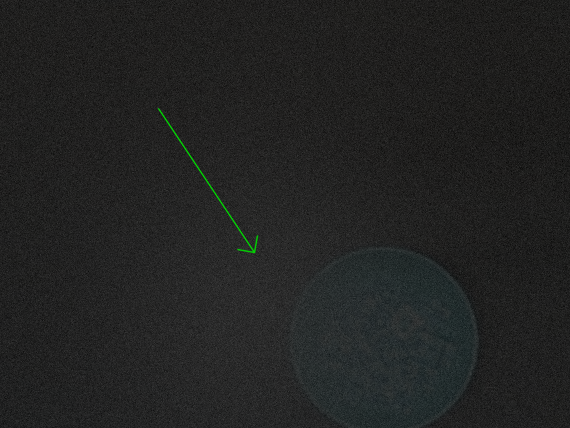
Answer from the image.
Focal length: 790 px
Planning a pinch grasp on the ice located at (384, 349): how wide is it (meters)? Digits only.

0.096

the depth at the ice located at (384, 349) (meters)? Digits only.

0.586

